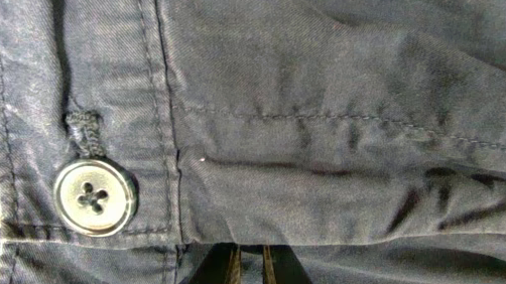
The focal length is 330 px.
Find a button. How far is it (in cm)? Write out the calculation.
Location: (95, 195)
Endpoints: (73, 228), (114, 167)
Apparent size = √((114 − 73)² + (228 − 167)²) = 73 px
True size ≈ 1.6 cm
Depth = focal length × true size / apparent size = 330 × 1.6 / 73 = 7.2 cm
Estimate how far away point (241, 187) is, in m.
0.07
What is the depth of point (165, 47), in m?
0.07
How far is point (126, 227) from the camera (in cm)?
7.1
